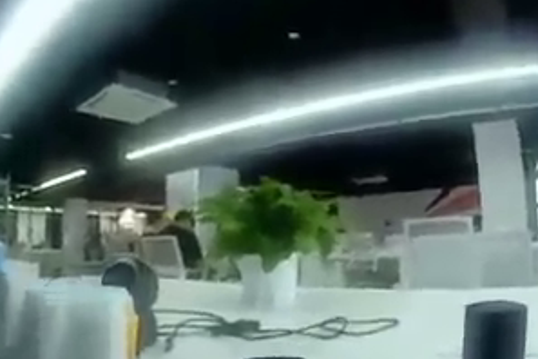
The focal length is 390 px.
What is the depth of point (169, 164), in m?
4.91
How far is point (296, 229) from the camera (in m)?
0.86
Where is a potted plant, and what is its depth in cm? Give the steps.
Position in the image: (269, 223)
Opposite edges: (224, 258), (338, 220)
Size in pixels = √((338 − 224)² + (258 − 220)²) = 120 px
Real size ≈ 28.1 cm
Depth = focal length × real size ÷ size in pixels = 390 × 28.1 ÷ 120 = 91.3 cm
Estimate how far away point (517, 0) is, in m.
2.36
